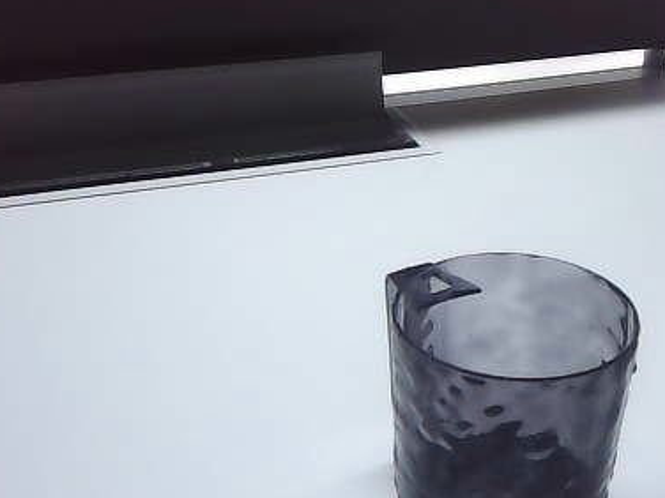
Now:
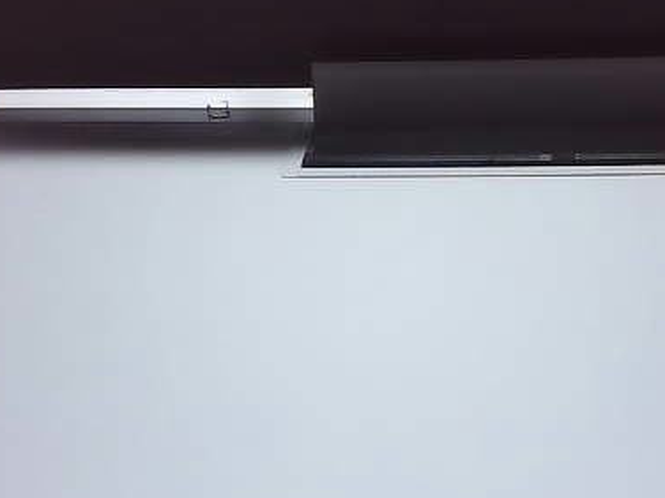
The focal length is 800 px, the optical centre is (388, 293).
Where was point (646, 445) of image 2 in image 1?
[263, 434]
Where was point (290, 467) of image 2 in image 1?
out of view
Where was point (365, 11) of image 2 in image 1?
out of view
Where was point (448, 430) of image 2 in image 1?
[62, 464]
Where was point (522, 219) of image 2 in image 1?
[156, 233]
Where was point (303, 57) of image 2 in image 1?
out of view
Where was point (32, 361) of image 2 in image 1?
out of view
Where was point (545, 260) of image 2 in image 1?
[177, 271]
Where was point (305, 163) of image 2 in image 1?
out of view
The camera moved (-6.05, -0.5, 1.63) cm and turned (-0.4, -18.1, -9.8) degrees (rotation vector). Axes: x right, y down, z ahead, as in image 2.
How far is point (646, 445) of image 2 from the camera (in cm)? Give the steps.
Match in image 1: (263, 434)
Lens distortion: small
With the camera's turn undone = (263, 434) rotated by (0.4, 18.1, 9.8) degrees = (495, 426)
Parallax in x = 495 - 646 = -151 px
Pixels from centre = 495 - 388 = 107 px
Depth = (focal length * move right - pixels from centre * move ahead) / parallax = (800 * (-6.05) - 107 * 1.63) / (-151) = (-4840 - 174.41) / (-151) = -5014.41 / (-151) = 33.2 cm
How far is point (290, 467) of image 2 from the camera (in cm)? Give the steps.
Match in image 1: out of view, so can't triangulate
Depth by eye ~ 32.9 cm
